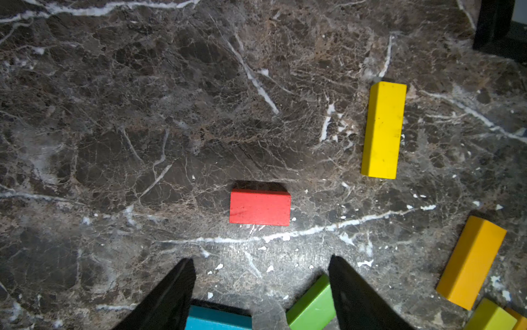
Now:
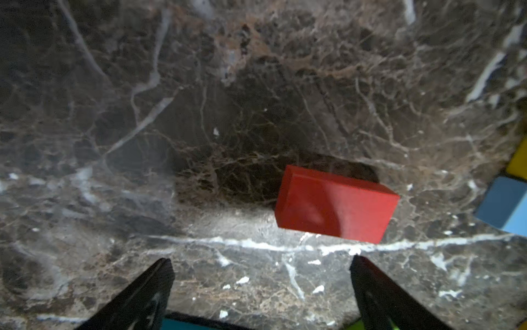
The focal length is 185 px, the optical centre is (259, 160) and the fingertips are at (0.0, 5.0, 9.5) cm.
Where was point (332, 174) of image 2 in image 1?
[258, 190]
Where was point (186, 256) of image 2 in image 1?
[183, 253]
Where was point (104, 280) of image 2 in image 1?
[137, 275]
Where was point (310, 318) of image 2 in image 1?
[270, 293]
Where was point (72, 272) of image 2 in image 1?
[119, 271]
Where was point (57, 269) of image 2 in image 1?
[111, 270]
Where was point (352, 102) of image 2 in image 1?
[259, 152]
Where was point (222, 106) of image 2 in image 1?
[195, 164]
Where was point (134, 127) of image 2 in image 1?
[154, 181]
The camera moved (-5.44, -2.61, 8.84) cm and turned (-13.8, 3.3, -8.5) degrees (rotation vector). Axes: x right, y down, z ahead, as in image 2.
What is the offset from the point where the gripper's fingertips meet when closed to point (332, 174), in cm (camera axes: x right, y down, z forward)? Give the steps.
In image 1: (258, 190)
Lens distortion: small
Corrected for the turn = (258, 190) rotated by (13.8, -3.3, 8.5) degrees = (246, 144)
Parallax in x = 246 - 332 = -86 px
Pixels from centre = 246 - 259 = -13 px
Depth = (focal length * move right - pixels from centre * move ahead) / parallax = (185 * (-5.44) - (-13) * 8.84) / (-86) = (-1006.4 - (-114.92)) / (-86) = -891.48 / (-86) = 10.4 cm
Right of the camera = (x - centre x) * depth / focal length = (332 - 259) * 10.4 / 185 = 4.1 cm
Down from the camera = (y - centre y) * depth / focal length = (174 - 160) * 10.4 / 185 = 0.8 cm
Offset = (right, down, depth) - fingertips = (4.1, 0.8, 10.4) - (0.0, 5.0, 9.5) = (4.1, -4.2, 0.9) cm
Between the fingers? no
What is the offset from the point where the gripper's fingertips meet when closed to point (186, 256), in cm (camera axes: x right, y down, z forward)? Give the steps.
In image 1: (183, 253)
Lens distortion: small
Corrected for the turn = (183, 253) rotated by (13.8, -3.3, 8.5) degrees = (168, 192)
Parallax in y = 192 - 256 = -64 px
Pixels from centre = 192 - 160 = 32 px
Depth = (focal length * move down - pixels from centre * move ahead) / parallax = (185 * (-2.61) - 32 * 8.84) / (-64) = (-482.85 - 282.88) / (-64) = -765.73 / (-64) = 12.0 cm
Right of the camera ~ -4.7 cm
Down from the camera ~ 5.9 cm
Offset = (right, down, depth) - fingertips = (-4.7, 5.9, 12.0) - (0.0, 5.0, 9.5) = (-4.7, 0.9, 2.5) cm
Between the fingers? no
